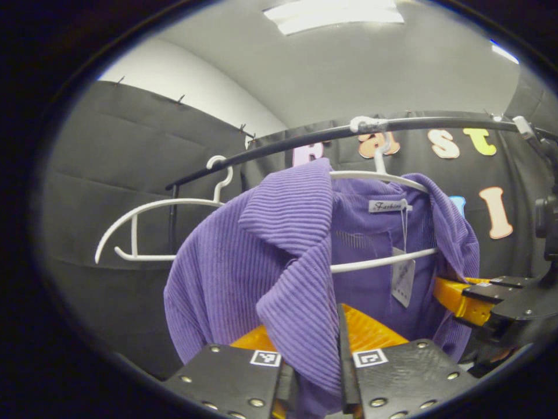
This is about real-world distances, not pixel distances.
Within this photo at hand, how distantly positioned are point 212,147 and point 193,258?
49.06 inches

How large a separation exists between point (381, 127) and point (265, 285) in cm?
23.4

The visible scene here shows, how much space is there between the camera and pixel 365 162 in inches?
37.00

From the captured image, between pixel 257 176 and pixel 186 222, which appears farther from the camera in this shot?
pixel 257 176

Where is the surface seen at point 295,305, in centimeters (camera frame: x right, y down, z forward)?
(0.5, 4.6, 7.0)

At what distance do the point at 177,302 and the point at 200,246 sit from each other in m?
0.059

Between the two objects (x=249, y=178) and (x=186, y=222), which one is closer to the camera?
(x=186, y=222)

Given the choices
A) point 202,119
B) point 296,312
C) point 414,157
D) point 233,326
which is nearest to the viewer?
point 296,312

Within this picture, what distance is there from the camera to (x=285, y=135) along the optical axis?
4.224 ft

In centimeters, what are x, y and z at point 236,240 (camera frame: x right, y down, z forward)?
(-2.7, 2.2, 11.4)

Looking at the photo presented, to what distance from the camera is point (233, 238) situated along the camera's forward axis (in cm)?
11.5

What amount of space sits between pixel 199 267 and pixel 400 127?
27.4cm

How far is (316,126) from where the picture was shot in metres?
1.172

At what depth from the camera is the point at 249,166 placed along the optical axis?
1.312m

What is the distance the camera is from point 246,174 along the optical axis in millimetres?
1297

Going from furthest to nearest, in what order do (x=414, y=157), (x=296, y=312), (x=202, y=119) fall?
1. (x=202, y=119)
2. (x=414, y=157)
3. (x=296, y=312)

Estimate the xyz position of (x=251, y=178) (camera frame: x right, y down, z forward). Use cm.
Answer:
(-19.2, -23.7, 126.5)

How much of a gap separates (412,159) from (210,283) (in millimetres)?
1106

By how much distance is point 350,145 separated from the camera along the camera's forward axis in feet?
3.305

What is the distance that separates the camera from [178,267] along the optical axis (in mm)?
115

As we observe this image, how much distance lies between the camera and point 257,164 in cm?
128.7

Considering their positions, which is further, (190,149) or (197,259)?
(190,149)

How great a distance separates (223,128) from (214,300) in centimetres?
147.8
